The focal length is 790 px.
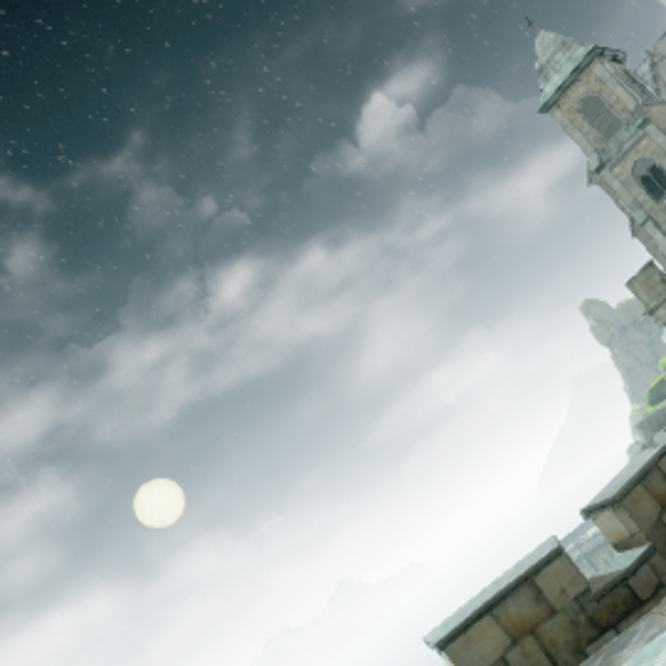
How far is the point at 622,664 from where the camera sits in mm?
9298

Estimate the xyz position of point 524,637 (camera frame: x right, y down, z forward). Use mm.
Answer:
(2784, 4294, 10965)

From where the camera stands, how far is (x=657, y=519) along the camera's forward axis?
11.6 metres

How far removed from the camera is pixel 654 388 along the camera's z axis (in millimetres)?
55275

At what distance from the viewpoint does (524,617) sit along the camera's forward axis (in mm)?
11014

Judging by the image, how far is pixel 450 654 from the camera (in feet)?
36.1

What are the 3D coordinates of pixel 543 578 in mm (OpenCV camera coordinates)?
(3087, 3489, 11015)

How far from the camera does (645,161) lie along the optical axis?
49.2 metres

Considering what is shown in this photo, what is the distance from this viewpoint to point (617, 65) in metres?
52.2

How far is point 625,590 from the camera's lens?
35.0 feet

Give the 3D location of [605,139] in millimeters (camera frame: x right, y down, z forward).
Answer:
(18820, -13192, 51411)

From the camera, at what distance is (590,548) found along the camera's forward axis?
65982mm
